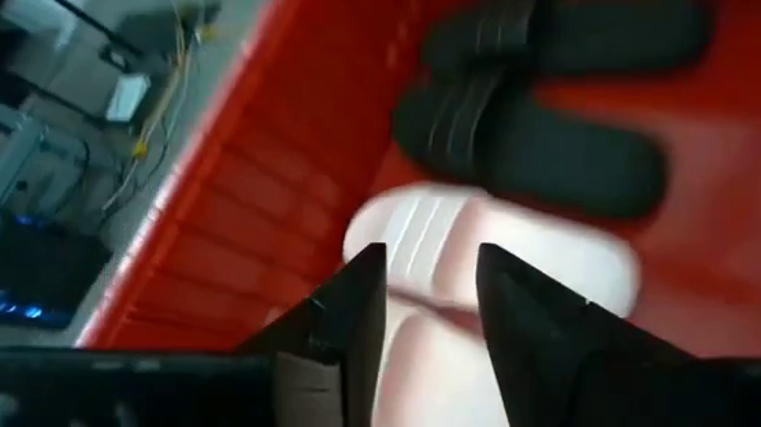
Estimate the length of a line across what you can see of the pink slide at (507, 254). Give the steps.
True size ~ 25.3 cm
Endpoints: (348, 228), (638, 276)
Size in pixels = sqrt((638 - 348)**2 + (276 - 228)**2) = 294 px
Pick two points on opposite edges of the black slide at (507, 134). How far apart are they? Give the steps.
True size ~ 25.7 cm
Endpoints: (402, 101), (666, 184)
Size in pixels = sqrt((666 - 402)**2 + (184 - 101)**2) = 277 px
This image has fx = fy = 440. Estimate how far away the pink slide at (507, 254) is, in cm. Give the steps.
Depth = focal length * true size / size in pixels = 440 * 25.3 / 294 = 37.9 cm
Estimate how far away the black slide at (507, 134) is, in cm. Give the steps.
Depth = focal length * true size / size in pixels = 440 * 25.7 / 277 = 40.8 cm
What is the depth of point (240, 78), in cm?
32.0
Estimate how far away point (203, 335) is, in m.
0.316
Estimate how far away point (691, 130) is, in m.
0.370
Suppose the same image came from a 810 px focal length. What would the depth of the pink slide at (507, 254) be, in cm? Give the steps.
Depth = focal length * true size / size in pixels = 810 * 25.3 / 294 = 69.7 cm
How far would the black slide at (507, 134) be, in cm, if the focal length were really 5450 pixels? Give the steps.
Depth = focal length * true size / size in pixels = 5450 * 25.7 / 277 = 505.6 cm
